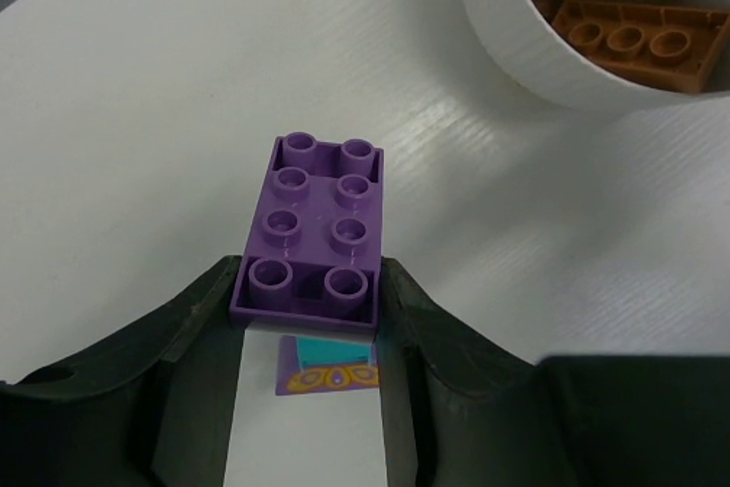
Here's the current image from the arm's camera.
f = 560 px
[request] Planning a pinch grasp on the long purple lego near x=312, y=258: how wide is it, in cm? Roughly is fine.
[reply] Approximately 3cm.
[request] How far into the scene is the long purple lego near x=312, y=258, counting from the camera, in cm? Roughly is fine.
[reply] Approximately 13cm.
